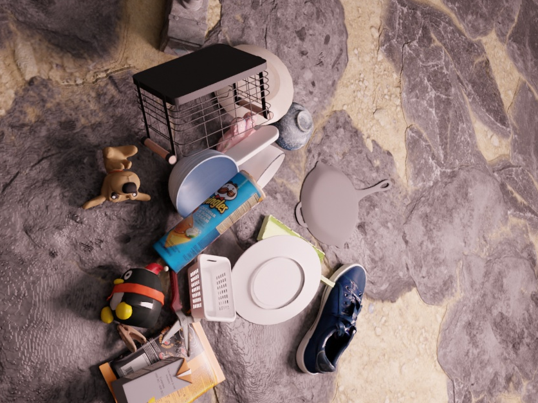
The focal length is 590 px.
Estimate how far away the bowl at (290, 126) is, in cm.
134.9
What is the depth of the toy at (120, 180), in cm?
106.4
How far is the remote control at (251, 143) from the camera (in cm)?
119.8
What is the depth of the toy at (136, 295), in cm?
106.3
